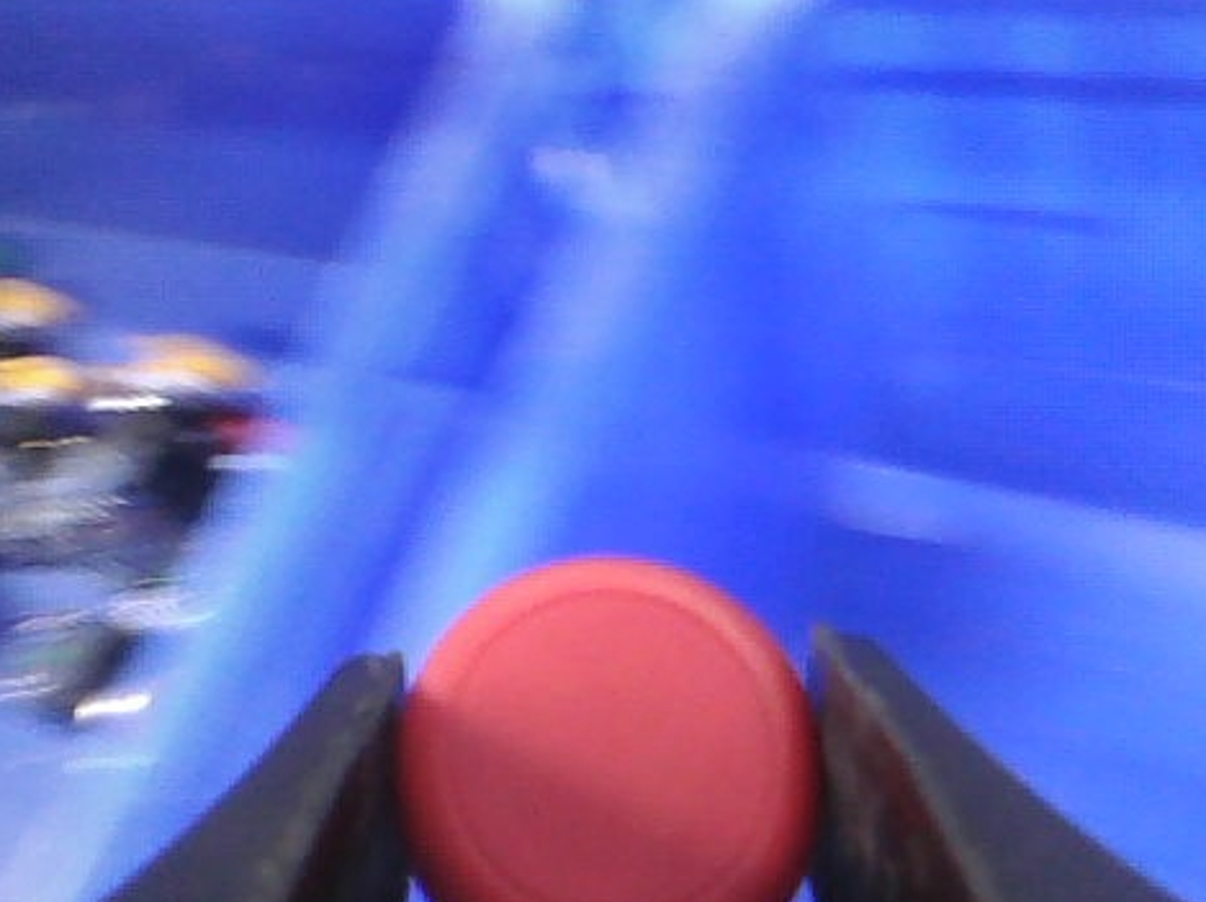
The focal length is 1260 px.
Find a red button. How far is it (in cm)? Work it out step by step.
Pixel: (610, 772)
Endpoints: (405, 799), (817, 757)
Apparent size = sqrt((817 - 405)**2 + (799 - 757)**2) = 414 px
Real size ~ 3.4 cm
Depth = focal length * real size / apparent size = 1260 * 3.4 / 414 = 10.3 cm
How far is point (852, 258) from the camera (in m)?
0.33
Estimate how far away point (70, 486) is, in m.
0.44
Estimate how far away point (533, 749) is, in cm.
10.4
